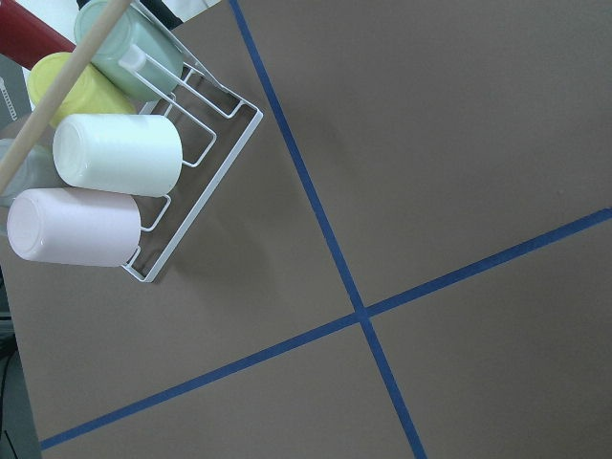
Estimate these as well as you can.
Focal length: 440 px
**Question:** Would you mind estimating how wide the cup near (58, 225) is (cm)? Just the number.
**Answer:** 6.4

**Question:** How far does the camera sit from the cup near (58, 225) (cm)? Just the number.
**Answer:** 35.3

